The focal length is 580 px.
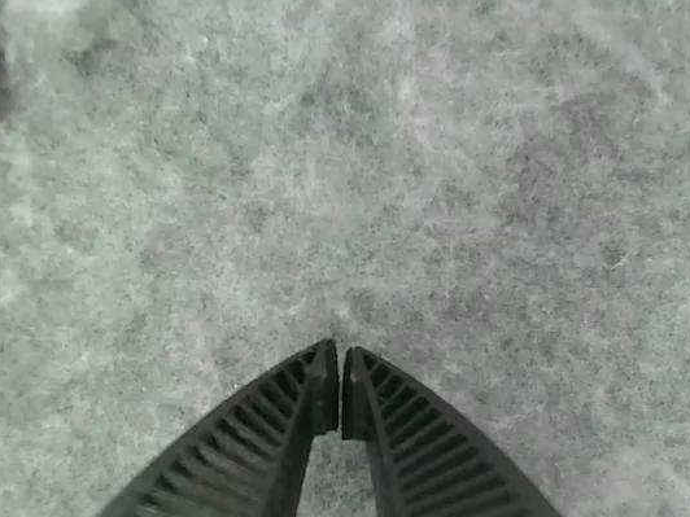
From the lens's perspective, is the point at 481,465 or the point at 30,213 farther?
the point at 30,213

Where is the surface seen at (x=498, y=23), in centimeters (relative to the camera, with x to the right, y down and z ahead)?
(3.8, -5.9, 14.5)

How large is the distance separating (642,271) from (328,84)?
0.295 feet

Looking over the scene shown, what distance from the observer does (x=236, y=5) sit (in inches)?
5.60

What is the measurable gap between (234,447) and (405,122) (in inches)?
3.35

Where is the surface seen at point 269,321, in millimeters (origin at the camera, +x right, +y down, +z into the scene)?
(-17, 15, 135)

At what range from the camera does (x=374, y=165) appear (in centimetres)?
14.0

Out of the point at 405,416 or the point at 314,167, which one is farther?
the point at 314,167

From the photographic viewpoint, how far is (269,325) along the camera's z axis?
0.14 metres

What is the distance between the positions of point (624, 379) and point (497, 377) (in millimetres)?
32

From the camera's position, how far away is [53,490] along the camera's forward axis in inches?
5.10

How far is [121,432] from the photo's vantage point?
131mm

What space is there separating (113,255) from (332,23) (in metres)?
0.07

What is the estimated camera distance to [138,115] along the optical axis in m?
0.14

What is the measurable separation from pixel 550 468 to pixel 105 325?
0.11 meters

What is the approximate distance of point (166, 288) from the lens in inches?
5.30

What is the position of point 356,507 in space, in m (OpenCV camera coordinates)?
(0.003, 0.056, 0.131)

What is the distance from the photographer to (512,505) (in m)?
0.08

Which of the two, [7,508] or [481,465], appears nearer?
[481,465]

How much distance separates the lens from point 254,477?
88 mm

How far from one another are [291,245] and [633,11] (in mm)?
106
